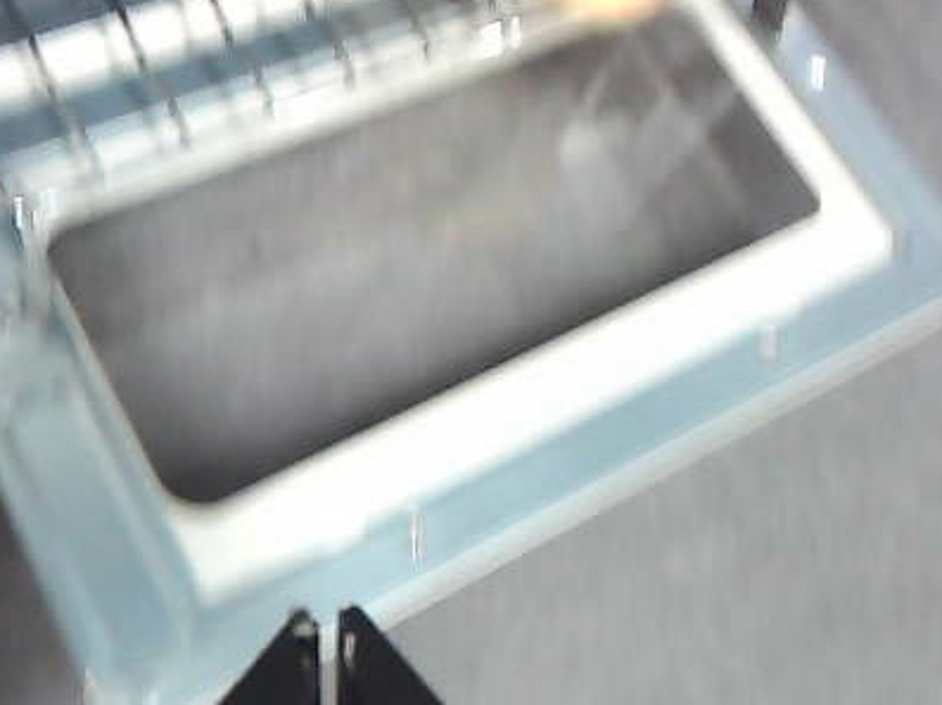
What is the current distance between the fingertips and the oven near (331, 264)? Around 8.6 inches.
